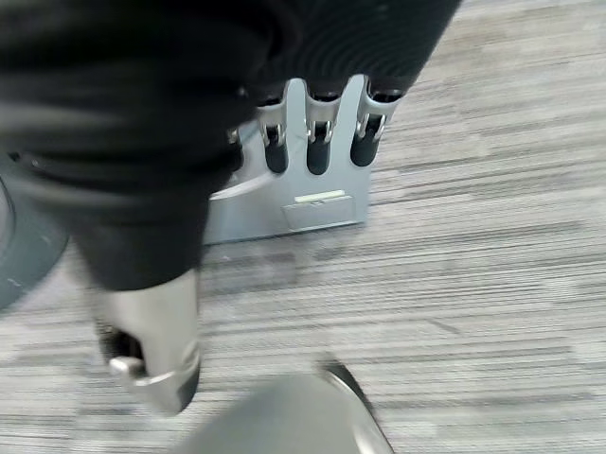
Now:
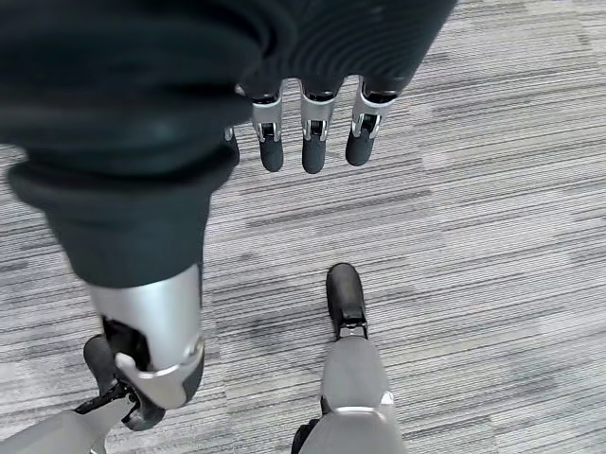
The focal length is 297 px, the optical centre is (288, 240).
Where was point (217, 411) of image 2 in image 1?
out of view
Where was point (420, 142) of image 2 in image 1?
[563, 320]
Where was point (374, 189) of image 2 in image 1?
[510, 377]
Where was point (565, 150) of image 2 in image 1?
out of view
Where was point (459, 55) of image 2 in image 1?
[593, 220]
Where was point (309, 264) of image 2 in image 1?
out of view
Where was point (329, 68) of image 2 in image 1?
on the gripper
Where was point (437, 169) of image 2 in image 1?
[592, 357]
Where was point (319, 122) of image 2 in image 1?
on the gripper
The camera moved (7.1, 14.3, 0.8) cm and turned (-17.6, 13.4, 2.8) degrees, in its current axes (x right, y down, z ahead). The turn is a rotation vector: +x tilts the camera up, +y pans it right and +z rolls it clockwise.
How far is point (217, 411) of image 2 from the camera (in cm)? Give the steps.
Same point in image 1: out of view, so can't triangulate
Estimated depth ≈ 54.3 cm
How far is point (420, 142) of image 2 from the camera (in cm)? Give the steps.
Same point in image 1: (563, 320)
Lens distortion: small
With the camera's turn undone = (563, 320) rotated by (17.6, -13.4, -2.8) degrees = (451, 212)
Shift in y = 212 - 142 = 70 px
Pixels from centre = 212 - 240 = -28 px
Depth = (focal length × move down - pixels from centre × move ahead) / shift = (297 × 14.3 - (-28) × 0.8) / 70 = (4247.1 - (-22.4)) / 70 = 4269.5 / 70 = 61.0 cm
